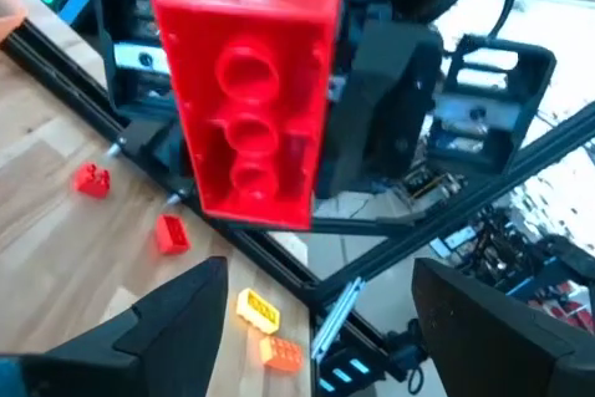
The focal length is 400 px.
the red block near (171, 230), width About 3.7cm.
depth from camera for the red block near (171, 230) About 51.9cm.
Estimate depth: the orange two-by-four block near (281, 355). About 54.2cm.
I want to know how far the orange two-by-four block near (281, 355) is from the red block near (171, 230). About 22.2cm.
